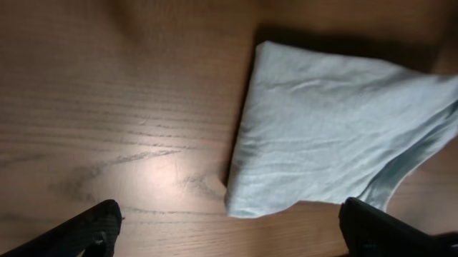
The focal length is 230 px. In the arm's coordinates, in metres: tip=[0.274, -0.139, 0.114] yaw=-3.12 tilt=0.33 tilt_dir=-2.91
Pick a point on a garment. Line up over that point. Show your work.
Garment: at (351, 117)
Where the gripper would land: (184, 115)
Error right in the image ≈ 0.164 m
Error up in the image ≈ -0.010 m
Image right, in the arm's axes = (cos(yaw), sin(yaw)) = (cos(-3.12), sin(-3.12)) = (-1.000, -0.022)
Image up, in the arm's axes = (-sin(yaw), cos(yaw)) = (0.022, -1.000)
Move = error right × image right + error up × image up = 0.164 × (-1.000, -0.022) + (-0.010) × (0.022, -1.000) = (-0.164, 0.006) m
Target = tip + move = (0.274, -0.139) + (-0.164, 0.006) = (0.110, -0.133) m
Length of the move = √((-0.164)² + 0.006²) = 0.164 m
Lined up already (within 0.02 m)? 0.164 ≥ 0.02, so no
